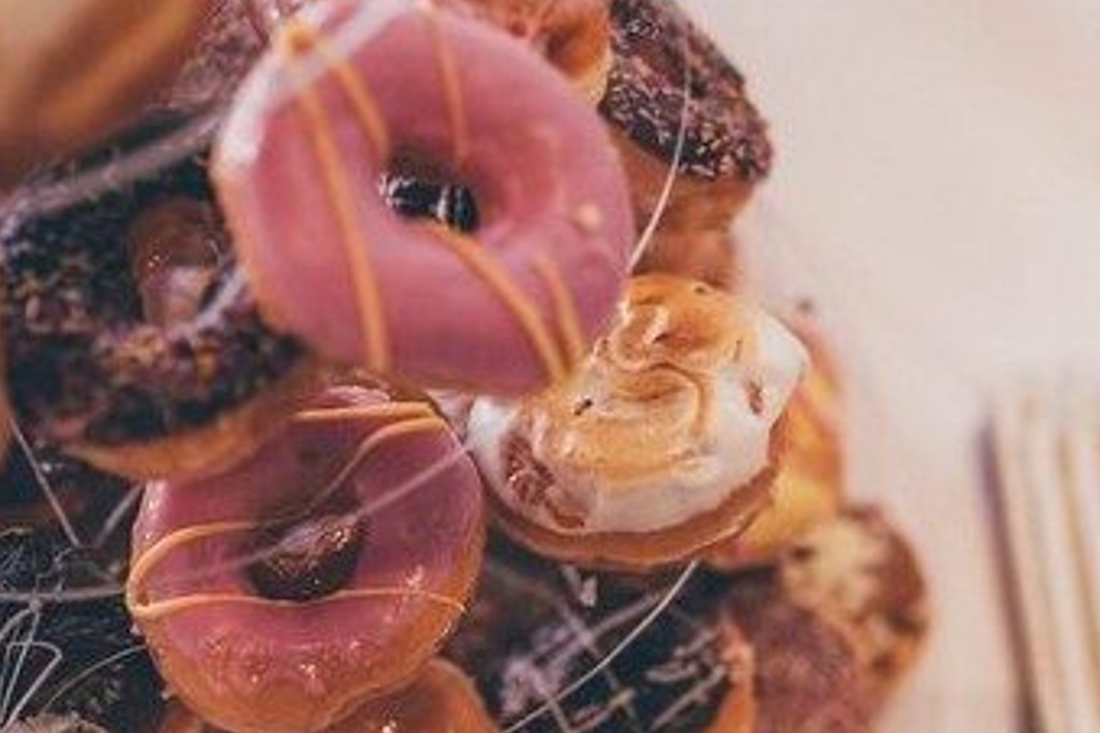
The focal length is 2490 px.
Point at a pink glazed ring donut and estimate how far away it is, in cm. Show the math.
Position in the image: (420, 264)
Endpoints: (251, 79), (605, 325)
Span in pixels = √((605 - 251)² + (325 - 79)²) = 431 px
Real span ≈ 8.7 cm
Distance = focal length · real span / span in pixels = 2490 · 8.7 / 431 = 50.3 cm
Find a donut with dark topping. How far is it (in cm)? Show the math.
Position in the image: (141, 332)
Endpoints: (37, 186), (241, 455)
Span in pixels = √((241 - 37)² + (455 - 186)²) = 338 px
Real span ≈ 7.1 cm
Distance = focal length · real span / span in pixels = 2490 · 7.1 / 338 = 52.3 cm
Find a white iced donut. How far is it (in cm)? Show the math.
Position in the image: (647, 432)
Endpoints: (507, 530), (790, 332)
Span in pixels = √((790 - 507)² + (530 - 332)²) = 345 px
Real span ≈ 8.5 cm
Distance = focal length · real span / span in pixels = 2490 · 8.5 / 345 = 61.3 cm
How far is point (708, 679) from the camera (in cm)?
67.0
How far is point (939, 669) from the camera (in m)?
0.801
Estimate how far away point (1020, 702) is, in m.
0.798
